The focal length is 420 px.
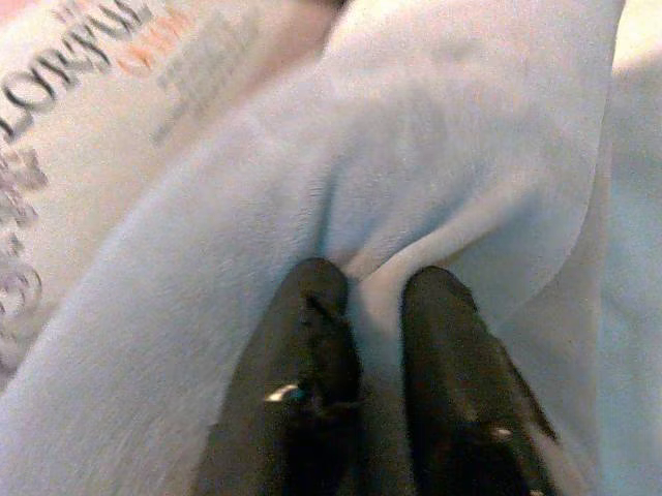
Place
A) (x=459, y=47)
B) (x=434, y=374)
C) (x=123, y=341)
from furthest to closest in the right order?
(x=459, y=47)
(x=123, y=341)
(x=434, y=374)

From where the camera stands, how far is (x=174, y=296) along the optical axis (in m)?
0.090

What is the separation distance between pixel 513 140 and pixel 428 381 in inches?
2.97

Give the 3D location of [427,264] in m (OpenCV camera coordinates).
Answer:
(0.020, 0.004, 0.089)

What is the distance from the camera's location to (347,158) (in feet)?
0.341

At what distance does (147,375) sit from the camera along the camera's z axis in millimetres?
81

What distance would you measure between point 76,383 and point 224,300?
31mm

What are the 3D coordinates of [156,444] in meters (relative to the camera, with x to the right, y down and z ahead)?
(-0.031, 0.035, 0.074)

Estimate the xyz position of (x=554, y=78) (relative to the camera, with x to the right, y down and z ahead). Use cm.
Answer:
(7.1, -5.3, 13.2)

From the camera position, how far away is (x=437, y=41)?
135 mm

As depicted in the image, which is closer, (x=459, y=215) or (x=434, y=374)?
(x=434, y=374)

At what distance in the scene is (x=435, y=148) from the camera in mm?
106

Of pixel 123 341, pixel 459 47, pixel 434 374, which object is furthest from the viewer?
pixel 459 47

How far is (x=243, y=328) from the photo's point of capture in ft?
0.285

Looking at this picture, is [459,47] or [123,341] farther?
[459,47]

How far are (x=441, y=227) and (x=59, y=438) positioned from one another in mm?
86

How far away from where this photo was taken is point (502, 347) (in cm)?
6.9

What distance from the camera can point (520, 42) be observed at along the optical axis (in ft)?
0.459

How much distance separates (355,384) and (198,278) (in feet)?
0.147

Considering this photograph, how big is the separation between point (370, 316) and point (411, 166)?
43 mm

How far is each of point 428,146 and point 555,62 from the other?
6.8 cm

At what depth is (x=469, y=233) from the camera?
0.318 feet
